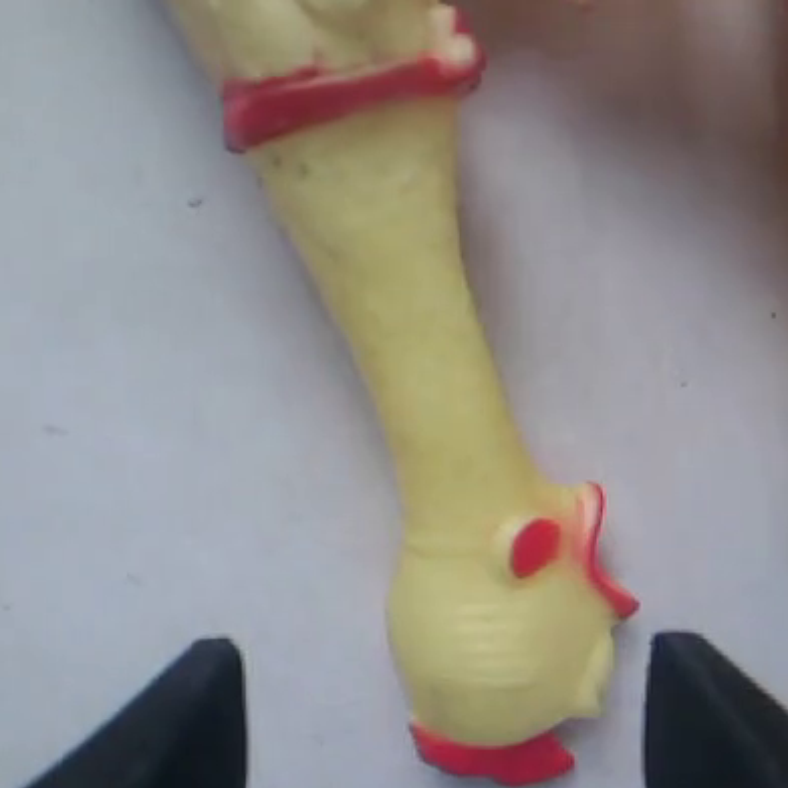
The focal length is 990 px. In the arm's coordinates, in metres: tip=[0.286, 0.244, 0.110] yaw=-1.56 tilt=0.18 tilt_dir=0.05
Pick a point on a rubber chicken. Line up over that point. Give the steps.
Rubber chicken: pixel (339, 89)
Going straight down, the gripper lands at: (439, 524)
Offset right in the picture ≈ -0.019 m
Offset up in the picture ≈ 0.080 m
Picture right, in the arm's axes = (cos(yaw), sin(yaw)) = (cos(-1.56), sin(-1.56)) = (0.011, -1.000)
Picture up, in the arm's axes = (-sin(yaw), cos(yaw)) = (1.000, 0.011)
Move = offset right × picture right + offset up × picture up = -0.019 × (0.011, -1.000) + 0.080 × (1.000, 0.011) = (0.080, 0.020) m
Goal = tip + move = (0.286, 0.244) + (0.080, 0.020) = (0.366, 0.264) m
Distance to move = √(0.080² + 0.020²) = 0.082 m
Lined up before the move (within 0.02 m)? 0.082 ≥ 0.02, so no
